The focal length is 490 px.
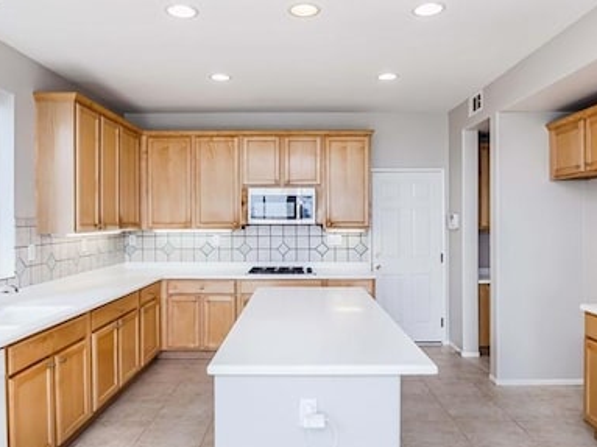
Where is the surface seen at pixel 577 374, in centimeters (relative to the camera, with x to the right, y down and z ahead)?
(240, 130, 422)

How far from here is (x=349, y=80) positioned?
163 inches

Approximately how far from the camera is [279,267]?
5.35 metres

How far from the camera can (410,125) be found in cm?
551

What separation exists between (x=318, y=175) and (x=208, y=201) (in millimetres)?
1198

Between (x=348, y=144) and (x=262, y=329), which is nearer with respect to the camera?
(x=262, y=329)

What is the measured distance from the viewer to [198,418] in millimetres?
3572

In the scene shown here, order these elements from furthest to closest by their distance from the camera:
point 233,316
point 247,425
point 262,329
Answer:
point 233,316
point 262,329
point 247,425

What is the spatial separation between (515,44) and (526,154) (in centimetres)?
123

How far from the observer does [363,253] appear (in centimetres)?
550

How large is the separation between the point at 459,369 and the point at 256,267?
2.28m

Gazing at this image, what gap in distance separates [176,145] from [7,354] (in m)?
3.15

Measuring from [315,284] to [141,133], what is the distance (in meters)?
2.38

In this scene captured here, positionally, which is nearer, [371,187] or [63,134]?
[63,134]

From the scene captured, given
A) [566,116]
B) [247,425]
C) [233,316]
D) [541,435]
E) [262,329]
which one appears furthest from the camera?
[233,316]

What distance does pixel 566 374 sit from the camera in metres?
4.22

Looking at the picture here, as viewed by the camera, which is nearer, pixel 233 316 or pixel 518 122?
pixel 518 122

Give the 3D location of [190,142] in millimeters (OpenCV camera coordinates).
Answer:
(-1132, -857, 5190)

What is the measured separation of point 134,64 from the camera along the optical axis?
370cm

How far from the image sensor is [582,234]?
164 inches

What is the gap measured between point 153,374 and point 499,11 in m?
4.03

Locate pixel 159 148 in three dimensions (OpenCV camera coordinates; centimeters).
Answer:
(-146, -79, 520)

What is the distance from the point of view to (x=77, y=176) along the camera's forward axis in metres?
3.73
